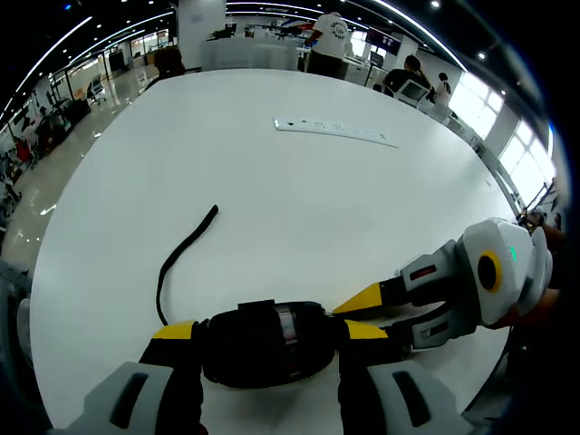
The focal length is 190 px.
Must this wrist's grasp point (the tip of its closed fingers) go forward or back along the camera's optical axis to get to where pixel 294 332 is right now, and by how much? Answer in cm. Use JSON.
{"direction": "back", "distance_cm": 3.3}

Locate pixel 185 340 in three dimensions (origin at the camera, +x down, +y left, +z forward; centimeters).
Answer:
(5.3, 4.4, 7.3)

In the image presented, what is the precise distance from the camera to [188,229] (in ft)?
0.640

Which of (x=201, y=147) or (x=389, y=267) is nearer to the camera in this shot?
(x=389, y=267)

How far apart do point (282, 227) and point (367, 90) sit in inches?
33.76

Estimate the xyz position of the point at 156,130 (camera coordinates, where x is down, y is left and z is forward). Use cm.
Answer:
(-20.3, 25.0, 29.5)

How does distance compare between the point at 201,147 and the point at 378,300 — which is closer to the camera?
the point at 378,300

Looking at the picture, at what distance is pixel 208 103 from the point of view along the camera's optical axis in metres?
0.363

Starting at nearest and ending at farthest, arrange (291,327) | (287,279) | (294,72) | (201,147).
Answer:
(291,327)
(287,279)
(201,147)
(294,72)

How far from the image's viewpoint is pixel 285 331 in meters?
0.082

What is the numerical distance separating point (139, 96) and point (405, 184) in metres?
0.861

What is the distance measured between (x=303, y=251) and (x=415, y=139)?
0.531 m

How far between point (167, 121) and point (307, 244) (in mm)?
384

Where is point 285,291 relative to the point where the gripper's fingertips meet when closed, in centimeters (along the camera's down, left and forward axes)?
(-0.1, -0.3, 5.8)

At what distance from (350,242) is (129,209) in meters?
0.284

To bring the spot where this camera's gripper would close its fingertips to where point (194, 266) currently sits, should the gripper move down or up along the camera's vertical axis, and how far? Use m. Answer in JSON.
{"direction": "up", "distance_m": 0.022}

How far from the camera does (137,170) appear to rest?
235mm

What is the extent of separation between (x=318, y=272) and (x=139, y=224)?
21.7 cm

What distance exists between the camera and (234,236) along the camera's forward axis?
19.7 centimetres

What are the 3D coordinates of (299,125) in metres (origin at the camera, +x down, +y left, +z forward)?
(-0.201, -0.041, 0.329)

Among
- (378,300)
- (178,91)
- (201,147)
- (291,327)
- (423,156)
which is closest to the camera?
(291,327)

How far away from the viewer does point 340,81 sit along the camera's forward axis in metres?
0.627

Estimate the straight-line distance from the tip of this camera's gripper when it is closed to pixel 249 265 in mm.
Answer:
78

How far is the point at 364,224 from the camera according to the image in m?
0.224

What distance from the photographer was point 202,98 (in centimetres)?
38.3

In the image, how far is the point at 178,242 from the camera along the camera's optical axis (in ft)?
0.609

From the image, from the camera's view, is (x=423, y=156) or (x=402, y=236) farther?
(x=423, y=156)
